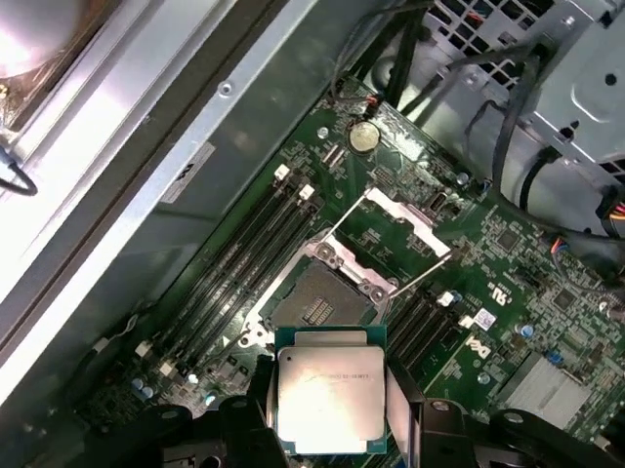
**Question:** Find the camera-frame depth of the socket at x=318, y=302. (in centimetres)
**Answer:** The socket at x=318, y=302 has a depth from the camera of 26.7 cm.

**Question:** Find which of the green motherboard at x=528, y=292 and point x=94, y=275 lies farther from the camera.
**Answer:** Of the green motherboard at x=528, y=292 and point x=94, y=275, the more distant from the viewpoint is the green motherboard at x=528, y=292.

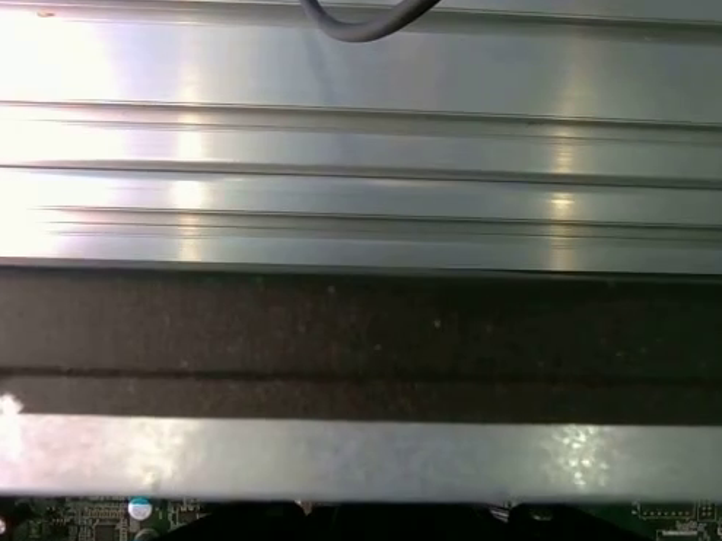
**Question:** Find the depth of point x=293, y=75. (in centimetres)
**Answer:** Point x=293, y=75 has a depth from the camera of 23.2 cm.

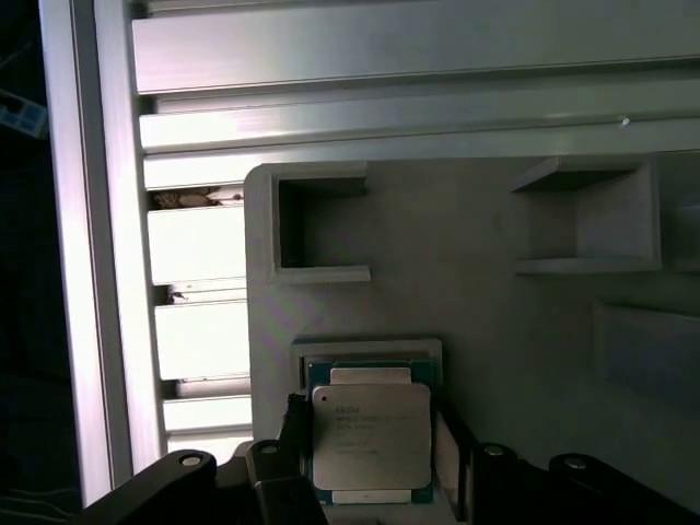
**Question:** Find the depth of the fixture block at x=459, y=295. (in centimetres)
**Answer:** The fixture block at x=459, y=295 has a depth from the camera of 17.4 cm.

